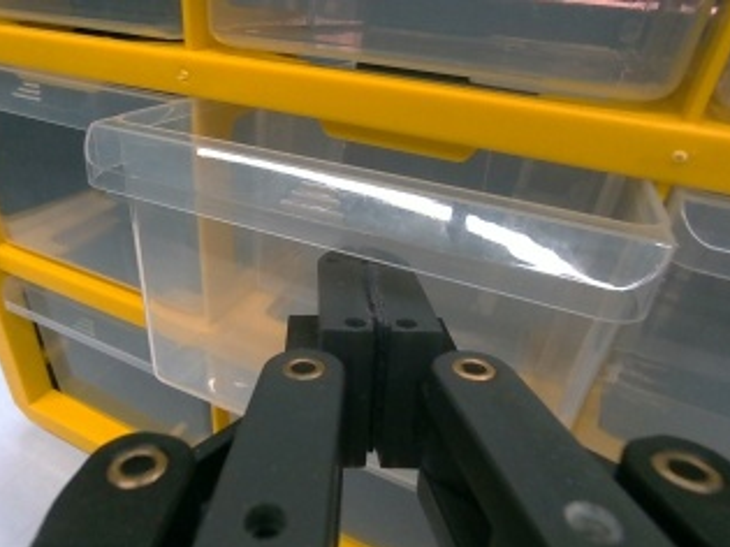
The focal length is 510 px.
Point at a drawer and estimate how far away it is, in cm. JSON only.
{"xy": [594, 49], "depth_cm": 10.1}
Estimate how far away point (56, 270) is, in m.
0.221
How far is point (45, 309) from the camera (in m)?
0.233
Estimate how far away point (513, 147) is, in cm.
11.2
